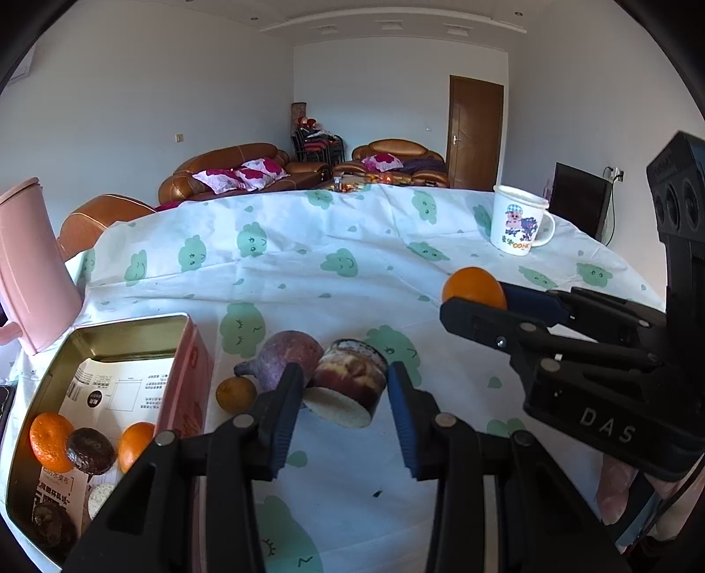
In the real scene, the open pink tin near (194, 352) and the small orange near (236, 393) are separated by 0.04m, point to point.
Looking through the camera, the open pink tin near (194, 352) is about 0.16m away.
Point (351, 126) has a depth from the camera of 3.69m.
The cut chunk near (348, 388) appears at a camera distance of 0.10m.
